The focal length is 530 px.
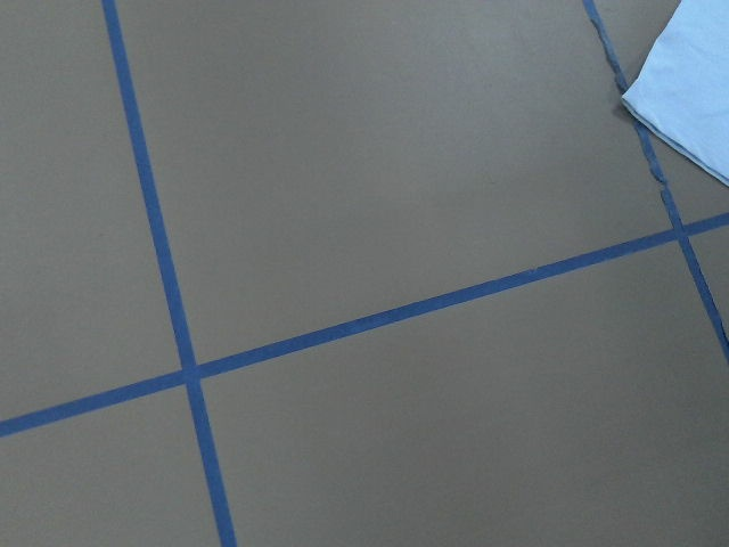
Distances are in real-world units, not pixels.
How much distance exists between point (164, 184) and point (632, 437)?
0.399 meters

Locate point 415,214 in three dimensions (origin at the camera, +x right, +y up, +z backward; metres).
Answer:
(0.039, 0.048, -0.414)

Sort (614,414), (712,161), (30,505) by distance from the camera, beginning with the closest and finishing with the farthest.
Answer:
(30,505) → (614,414) → (712,161)

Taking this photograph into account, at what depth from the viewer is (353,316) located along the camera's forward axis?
0.392m

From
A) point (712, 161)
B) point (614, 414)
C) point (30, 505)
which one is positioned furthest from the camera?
point (712, 161)

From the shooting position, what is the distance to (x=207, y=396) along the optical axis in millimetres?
368

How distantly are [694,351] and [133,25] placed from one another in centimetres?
51.4

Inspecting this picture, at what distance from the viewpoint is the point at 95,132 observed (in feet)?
1.303

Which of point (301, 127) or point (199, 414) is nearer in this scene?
point (199, 414)

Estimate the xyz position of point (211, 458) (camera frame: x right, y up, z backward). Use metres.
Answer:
(-0.104, -0.124, -0.360)

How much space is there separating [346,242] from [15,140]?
255mm

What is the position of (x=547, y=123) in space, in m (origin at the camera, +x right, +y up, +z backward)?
(0.153, 0.129, -0.445)

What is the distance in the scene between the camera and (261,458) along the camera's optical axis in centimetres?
36.4

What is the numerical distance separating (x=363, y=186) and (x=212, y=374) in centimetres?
18.0

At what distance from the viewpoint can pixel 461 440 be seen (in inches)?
15.08

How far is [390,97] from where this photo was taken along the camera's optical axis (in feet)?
1.420

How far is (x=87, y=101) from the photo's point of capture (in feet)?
1.316

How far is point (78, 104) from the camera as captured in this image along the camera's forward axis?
0.400m

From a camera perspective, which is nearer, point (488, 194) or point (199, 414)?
point (199, 414)

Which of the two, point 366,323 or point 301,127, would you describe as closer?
point 366,323

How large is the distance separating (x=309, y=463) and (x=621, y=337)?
257 millimetres

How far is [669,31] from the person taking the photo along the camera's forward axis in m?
0.479

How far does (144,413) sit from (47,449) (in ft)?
0.211
